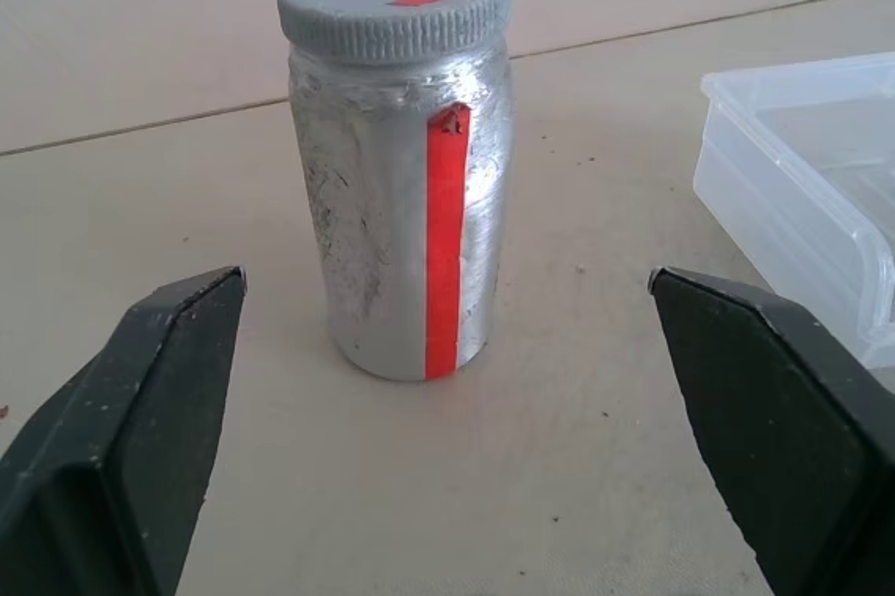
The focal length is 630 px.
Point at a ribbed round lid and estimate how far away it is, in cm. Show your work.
Location: (371, 3)
Edges: (278, 2), (509, 2)
Apparent size = 509 − 278 = 231 px
Real size ≈ 4.6 cm
Distance = focal length × real size / apparent size = 630 × 4.6 / 231 = 12.5 cm
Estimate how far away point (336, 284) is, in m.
0.166
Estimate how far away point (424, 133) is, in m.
0.127
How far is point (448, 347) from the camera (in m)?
0.171
